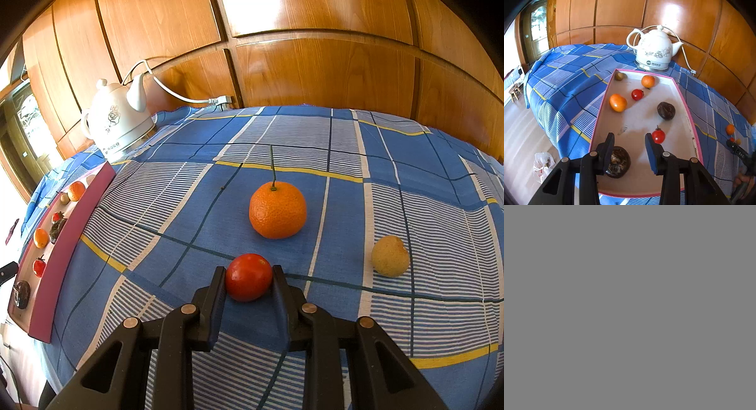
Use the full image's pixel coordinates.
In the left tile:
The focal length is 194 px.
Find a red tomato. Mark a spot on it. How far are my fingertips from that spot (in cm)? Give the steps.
Where the fingertips would meet: pixel (249, 273), depth: about 12.9 cm
Red tomato: pixel (249, 276), depth: about 10.3 cm
Forward = object depth - fingertip depth = 10.3 - 12.9 = -2.6 cm
Right of the fingertips: about -0.1 cm
Down from the fingertips: about -0.6 cm
Total distance = sqrt(forward^2 + right^2 + down^2) = sqrt((-2.6)^2 + (-0.1)^2 + (-0.6)^2) = 2.7 cm
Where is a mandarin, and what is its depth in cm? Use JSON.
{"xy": [278, 210], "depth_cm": 12.4}
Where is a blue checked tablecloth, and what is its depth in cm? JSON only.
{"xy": [410, 177], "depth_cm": 15.3}
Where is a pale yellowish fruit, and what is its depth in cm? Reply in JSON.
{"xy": [391, 256], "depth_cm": 9.3}
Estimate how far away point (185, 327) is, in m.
0.067
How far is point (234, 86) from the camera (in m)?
0.358
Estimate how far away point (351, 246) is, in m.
0.124
